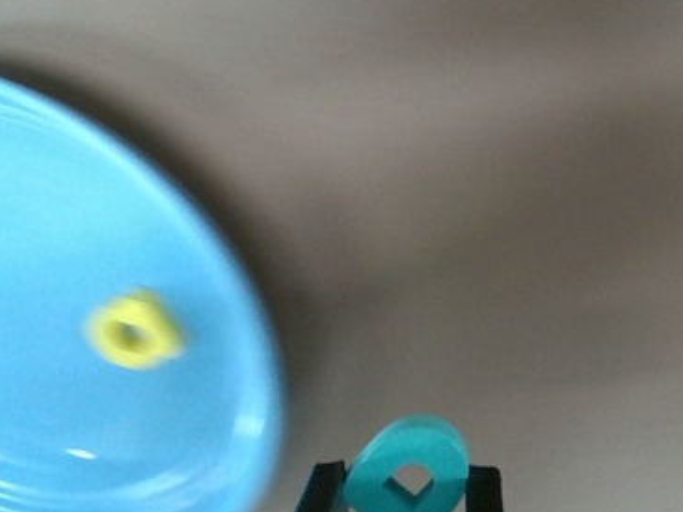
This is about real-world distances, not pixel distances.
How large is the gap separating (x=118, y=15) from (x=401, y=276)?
0.110 m

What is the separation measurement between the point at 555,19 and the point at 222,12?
0.091 m

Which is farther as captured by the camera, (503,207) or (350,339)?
(350,339)

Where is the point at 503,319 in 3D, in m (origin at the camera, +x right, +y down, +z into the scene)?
(0.052, 0.020, 0.227)

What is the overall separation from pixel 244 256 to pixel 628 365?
0.129m

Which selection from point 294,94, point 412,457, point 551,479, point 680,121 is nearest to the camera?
point 412,457

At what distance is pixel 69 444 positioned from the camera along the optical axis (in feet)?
0.922

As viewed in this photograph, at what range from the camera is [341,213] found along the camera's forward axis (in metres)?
0.222

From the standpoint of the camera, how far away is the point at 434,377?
0.243 m

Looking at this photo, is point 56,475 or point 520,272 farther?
point 56,475

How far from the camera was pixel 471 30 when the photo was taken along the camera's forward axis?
18.9cm

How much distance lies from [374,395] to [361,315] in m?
0.032

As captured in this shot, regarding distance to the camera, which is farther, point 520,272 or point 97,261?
point 97,261

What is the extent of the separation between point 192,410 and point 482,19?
0.161 m

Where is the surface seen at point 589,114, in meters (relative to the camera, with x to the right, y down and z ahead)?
(0.069, -0.039, 0.193)

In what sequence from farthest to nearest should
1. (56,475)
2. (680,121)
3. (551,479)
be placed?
(56,475) → (551,479) → (680,121)

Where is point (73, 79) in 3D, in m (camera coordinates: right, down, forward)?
(-0.077, -0.051, 0.220)

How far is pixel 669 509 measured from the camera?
0.249m

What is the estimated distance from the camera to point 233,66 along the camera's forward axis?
208mm

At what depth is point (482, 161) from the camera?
205 millimetres

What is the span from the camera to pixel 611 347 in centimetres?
22.4

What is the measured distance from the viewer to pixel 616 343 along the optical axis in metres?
0.223

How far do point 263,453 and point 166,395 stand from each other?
1.68 inches
